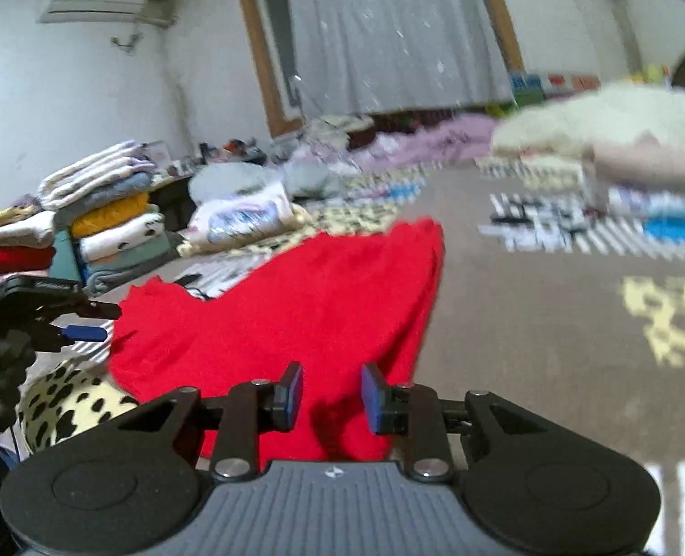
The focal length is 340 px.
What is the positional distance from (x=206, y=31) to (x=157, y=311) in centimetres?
239.3

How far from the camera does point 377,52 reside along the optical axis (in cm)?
148.4

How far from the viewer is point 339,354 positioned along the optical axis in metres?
0.233

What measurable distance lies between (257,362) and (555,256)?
0.318 m

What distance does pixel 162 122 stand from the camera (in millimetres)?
1966

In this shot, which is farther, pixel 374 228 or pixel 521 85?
pixel 521 85

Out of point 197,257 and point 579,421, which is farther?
point 197,257

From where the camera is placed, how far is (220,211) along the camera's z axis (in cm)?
61.5

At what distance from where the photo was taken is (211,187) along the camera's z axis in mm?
976

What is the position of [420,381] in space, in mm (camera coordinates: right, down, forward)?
(49, 64, 199)

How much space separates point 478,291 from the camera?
0.939ft

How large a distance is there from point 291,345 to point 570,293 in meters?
0.242

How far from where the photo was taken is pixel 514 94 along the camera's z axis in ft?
4.471

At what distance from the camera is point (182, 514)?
0.126 ft

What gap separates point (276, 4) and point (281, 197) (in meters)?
1.873

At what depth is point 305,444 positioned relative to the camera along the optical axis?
0.549 ft

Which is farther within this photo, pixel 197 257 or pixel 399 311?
pixel 197 257

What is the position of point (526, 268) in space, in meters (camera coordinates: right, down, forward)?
(0.186, -0.010, 0.305)

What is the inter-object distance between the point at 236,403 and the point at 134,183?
0.634 metres

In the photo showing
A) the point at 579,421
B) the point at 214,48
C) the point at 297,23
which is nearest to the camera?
the point at 579,421

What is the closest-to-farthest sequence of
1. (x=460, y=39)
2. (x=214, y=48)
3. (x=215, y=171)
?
(x=215, y=171)
(x=460, y=39)
(x=214, y=48)

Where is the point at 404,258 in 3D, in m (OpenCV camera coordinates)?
(0.064, -0.020, 0.344)

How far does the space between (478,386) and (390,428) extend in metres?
0.116
